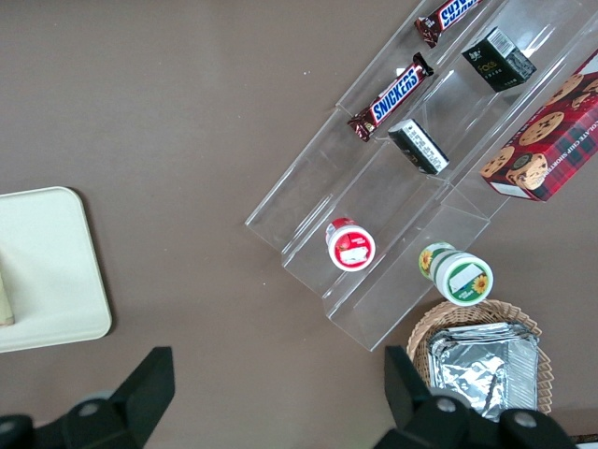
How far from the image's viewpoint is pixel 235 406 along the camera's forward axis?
2.144ft

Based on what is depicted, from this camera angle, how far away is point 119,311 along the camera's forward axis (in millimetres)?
620

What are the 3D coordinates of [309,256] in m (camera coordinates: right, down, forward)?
(0.008, 0.056, 0.591)

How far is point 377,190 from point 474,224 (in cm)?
15.6

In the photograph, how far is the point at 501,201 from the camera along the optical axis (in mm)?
494

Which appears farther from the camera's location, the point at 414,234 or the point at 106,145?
the point at 106,145

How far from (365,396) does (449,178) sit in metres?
0.41

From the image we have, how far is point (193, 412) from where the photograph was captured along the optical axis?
65.2 cm

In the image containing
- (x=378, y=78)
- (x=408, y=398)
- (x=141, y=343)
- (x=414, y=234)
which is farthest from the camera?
(x=141, y=343)

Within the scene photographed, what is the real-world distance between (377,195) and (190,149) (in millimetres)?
303

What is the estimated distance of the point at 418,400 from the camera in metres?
0.10

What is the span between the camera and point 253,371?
0.64 meters

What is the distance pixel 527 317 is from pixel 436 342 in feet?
0.48

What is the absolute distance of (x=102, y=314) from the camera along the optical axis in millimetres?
615

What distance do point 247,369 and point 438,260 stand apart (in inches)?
15.74

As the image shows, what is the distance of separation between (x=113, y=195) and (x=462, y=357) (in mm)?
606

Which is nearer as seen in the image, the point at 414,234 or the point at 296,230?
the point at 414,234

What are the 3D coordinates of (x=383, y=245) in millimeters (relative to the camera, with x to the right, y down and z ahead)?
(125, 38, 587)

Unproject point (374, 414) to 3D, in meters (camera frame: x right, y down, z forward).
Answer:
(0.124, 0.346, 0.668)

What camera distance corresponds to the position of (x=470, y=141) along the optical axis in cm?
56.7

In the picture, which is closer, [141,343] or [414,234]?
[414,234]

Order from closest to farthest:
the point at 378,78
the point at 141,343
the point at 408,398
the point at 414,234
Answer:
the point at 408,398 < the point at 414,234 < the point at 378,78 < the point at 141,343

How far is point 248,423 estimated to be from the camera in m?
0.66
